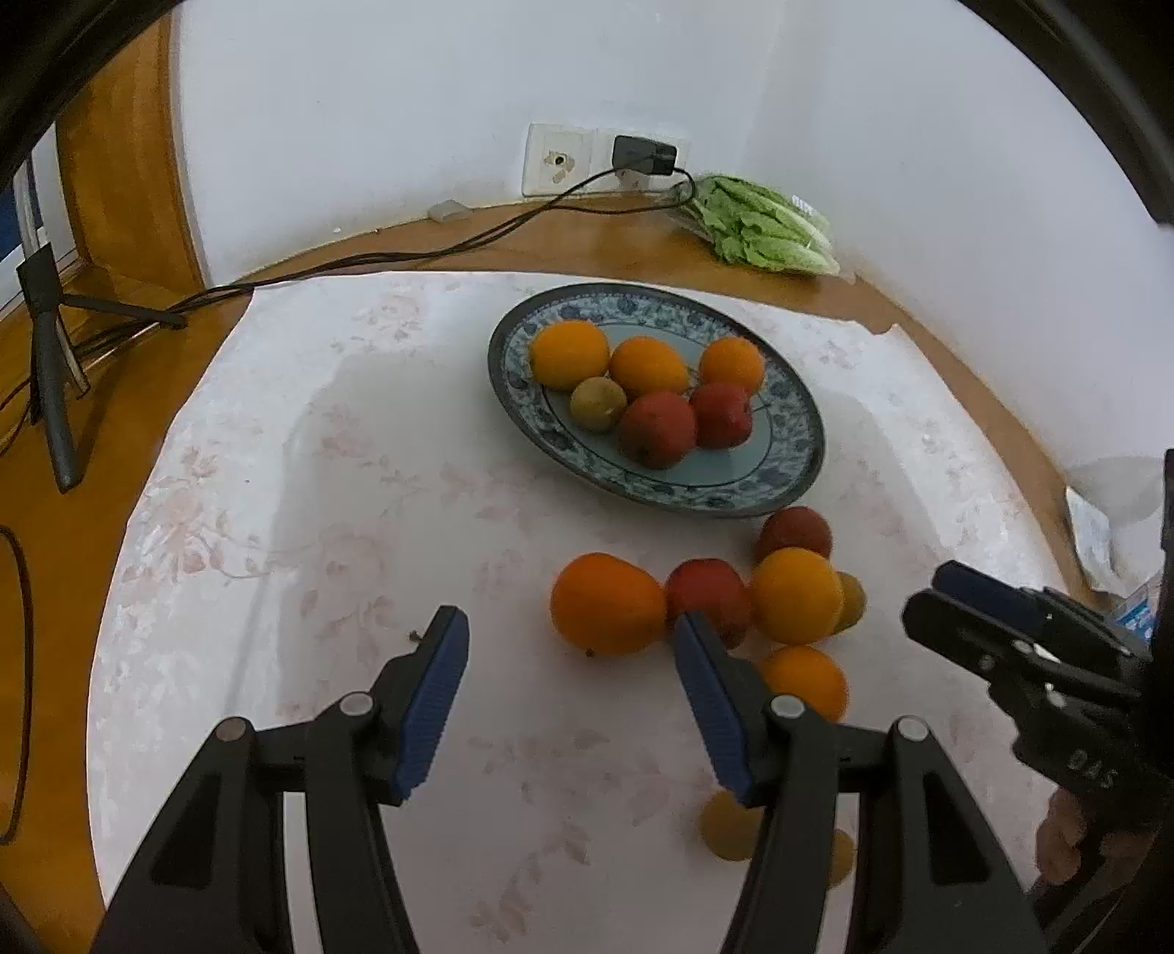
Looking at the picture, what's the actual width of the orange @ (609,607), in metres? 0.034 metres
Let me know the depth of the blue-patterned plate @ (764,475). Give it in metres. 0.196 metres
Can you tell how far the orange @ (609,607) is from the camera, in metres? 0.124 metres
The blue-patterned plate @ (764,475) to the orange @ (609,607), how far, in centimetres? 11.5 centimetres
